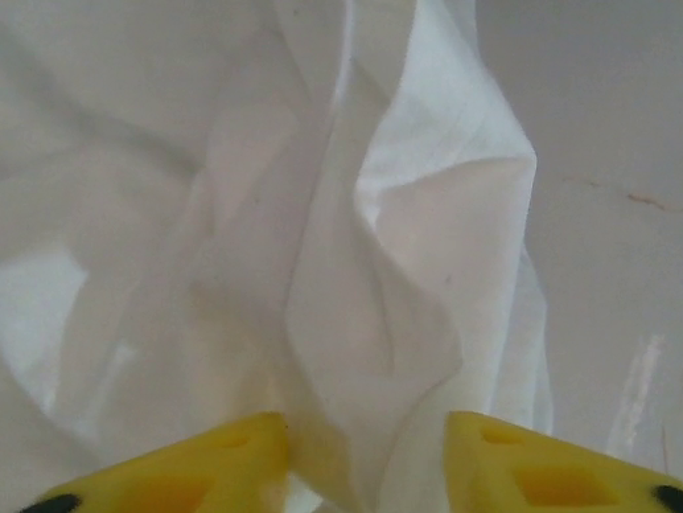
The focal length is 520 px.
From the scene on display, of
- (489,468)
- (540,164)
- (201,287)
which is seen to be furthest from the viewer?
(540,164)

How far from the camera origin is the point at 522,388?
0.157 meters

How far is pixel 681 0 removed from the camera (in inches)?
8.33

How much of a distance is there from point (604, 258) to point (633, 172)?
0.037 meters

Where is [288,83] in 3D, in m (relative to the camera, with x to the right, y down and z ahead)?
(-0.020, -0.064, 0.192)

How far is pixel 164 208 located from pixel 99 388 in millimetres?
61

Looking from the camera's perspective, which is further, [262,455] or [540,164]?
[540,164]

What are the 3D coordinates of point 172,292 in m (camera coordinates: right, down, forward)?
(-0.054, 0.012, 0.168)

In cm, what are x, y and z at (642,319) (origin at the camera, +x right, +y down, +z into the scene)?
(9.8, 2.0, 16.6)

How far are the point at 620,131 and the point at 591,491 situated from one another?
161 mm

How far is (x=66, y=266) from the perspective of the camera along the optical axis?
17.3 centimetres

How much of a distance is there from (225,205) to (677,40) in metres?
0.193

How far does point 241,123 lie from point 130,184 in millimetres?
44

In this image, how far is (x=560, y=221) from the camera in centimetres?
17.8

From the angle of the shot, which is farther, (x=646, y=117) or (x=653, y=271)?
(x=646, y=117)

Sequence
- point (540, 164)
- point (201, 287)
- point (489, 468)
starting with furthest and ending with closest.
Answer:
point (540, 164), point (201, 287), point (489, 468)

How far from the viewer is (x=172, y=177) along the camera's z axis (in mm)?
181

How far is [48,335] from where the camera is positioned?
166 mm

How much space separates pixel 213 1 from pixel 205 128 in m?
0.060

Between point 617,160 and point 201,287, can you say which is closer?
point 201,287

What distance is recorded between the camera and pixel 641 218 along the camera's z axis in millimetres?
178

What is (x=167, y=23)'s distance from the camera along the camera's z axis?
205 mm

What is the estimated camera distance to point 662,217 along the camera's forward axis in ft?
0.584
